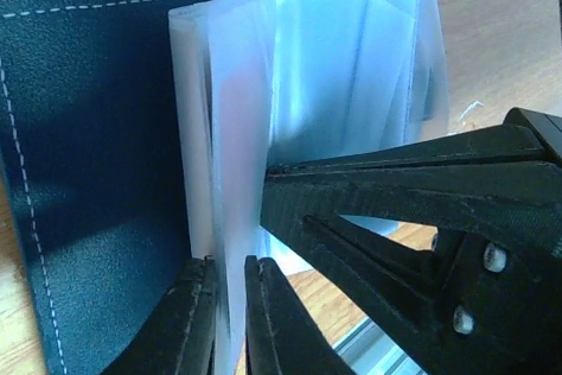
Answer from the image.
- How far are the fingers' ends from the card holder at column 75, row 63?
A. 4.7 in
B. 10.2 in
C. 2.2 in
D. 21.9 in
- C
